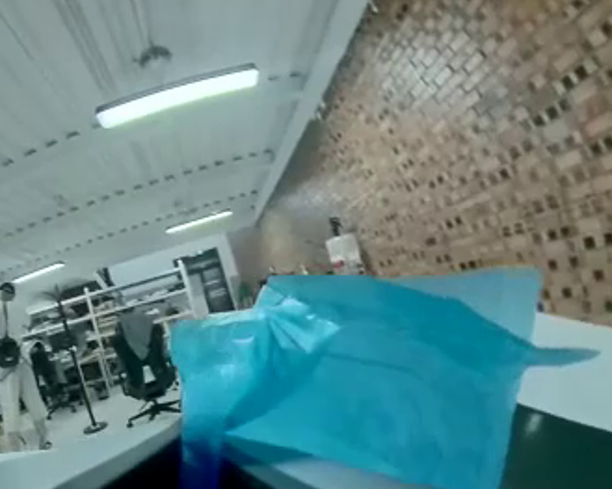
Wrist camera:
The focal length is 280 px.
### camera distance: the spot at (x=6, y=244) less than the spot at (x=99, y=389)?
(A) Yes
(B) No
A

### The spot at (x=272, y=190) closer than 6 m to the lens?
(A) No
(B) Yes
B

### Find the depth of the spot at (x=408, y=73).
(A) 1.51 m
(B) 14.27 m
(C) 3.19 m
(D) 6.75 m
A

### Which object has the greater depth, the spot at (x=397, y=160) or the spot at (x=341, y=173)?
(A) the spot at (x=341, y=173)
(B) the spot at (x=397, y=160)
A

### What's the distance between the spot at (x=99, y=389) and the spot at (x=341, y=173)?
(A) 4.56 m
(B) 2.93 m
A

